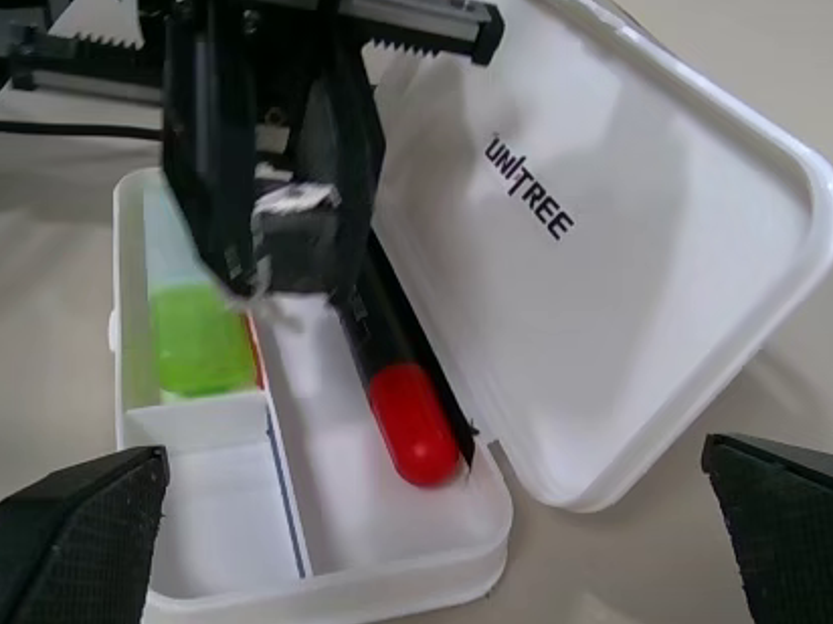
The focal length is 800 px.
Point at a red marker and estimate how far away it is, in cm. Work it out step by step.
Position in the image: (411, 423)
Opposite edges: (366, 385), (419, 364)
Size in pixels = sqrt((419 - 366)^2 + (385 - 364)^2) = 57 px
Physical size: about 1.6 cm
Depth = focal length * physical size / size in pixels = 800 * 1.6 / 57 = 22.5 cm
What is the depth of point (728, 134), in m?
0.17
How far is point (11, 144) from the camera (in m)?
0.37
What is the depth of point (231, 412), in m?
0.21
